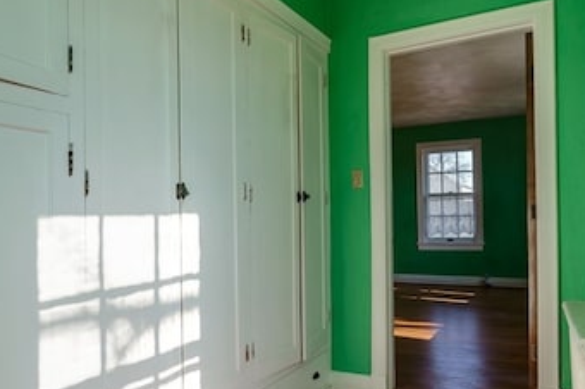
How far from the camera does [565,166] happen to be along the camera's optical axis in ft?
8.19

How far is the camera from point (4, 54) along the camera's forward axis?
1.31m

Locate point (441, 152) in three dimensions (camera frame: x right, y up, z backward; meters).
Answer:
(2.58, 0.71, -7.69)

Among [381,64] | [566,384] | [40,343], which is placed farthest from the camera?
[381,64]

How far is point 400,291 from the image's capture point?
692cm

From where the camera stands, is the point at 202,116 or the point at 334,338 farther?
the point at 334,338

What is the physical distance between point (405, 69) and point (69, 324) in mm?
4297

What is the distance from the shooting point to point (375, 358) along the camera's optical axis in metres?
2.89

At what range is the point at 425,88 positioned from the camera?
18.3 ft

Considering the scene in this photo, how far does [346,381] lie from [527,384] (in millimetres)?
1230

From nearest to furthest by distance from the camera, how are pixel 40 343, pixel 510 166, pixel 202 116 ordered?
pixel 40 343 < pixel 202 116 < pixel 510 166

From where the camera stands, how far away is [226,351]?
6.77 feet

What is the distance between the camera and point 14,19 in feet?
4.39

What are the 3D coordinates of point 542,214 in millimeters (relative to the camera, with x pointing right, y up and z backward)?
(1449, -119, -2525)

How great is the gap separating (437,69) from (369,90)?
220 cm

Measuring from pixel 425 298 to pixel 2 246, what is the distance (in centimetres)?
581

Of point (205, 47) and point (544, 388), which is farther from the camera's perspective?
point (544, 388)

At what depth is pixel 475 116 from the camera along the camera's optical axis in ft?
23.3

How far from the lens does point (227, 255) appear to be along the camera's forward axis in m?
2.12

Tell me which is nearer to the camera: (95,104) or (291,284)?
(95,104)

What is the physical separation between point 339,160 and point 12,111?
6.82 ft

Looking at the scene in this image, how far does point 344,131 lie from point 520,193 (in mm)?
5064

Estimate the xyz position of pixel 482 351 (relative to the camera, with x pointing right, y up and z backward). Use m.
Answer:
(1.63, -1.35, -3.72)
